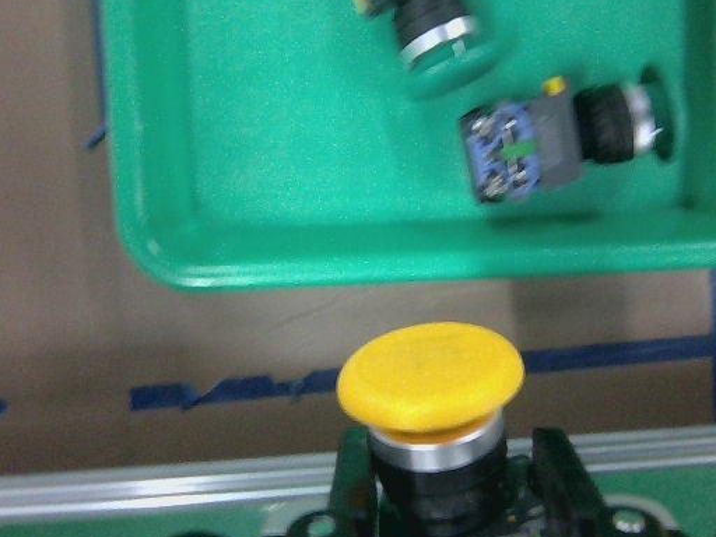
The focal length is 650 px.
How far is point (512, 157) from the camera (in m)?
0.259
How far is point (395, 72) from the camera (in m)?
0.294
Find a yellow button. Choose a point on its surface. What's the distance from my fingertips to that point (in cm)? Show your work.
Where the fingertips would meet: pixel (453, 466), depth ≈ 16.0 cm
Yellow button: pixel (435, 378), depth ≈ 13.6 cm
Ahead = object depth − fingertip depth = 13.6 − 16.0 = -2.4 cm
Right of the fingertips ≈ -0.6 cm
Down from the fingertips ≈ -2.7 cm
Total distance = √(ahead² + right² + down²) = √((-2.4)² + (-0.6)² + (-2.7)²) = 3.7 cm
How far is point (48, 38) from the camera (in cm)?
29.8
